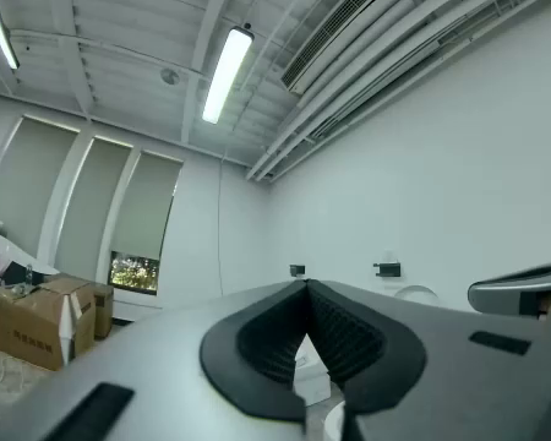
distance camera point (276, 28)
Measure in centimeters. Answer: 91.5
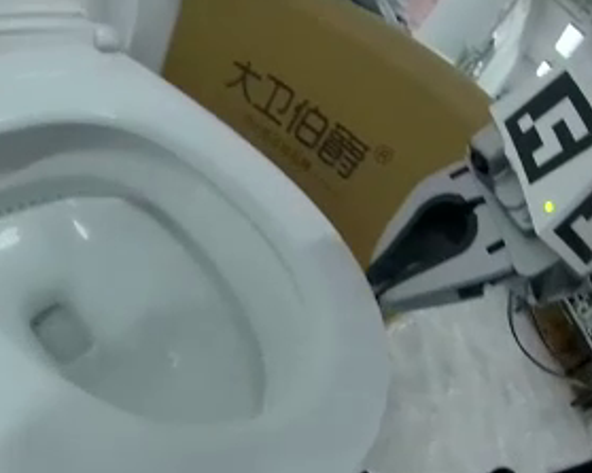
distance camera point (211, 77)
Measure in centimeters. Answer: 74.3
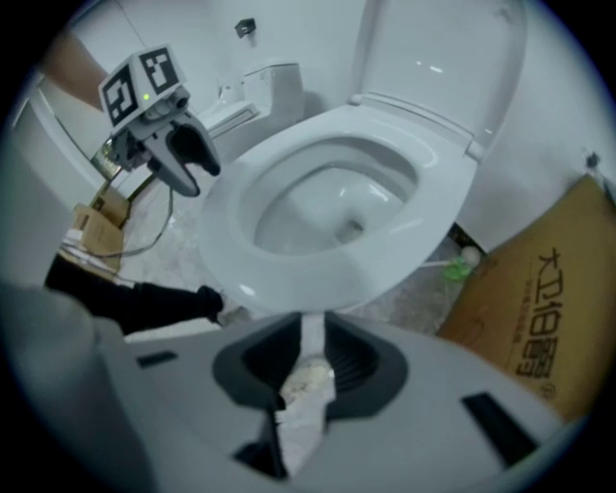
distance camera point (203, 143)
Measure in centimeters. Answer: 16.8
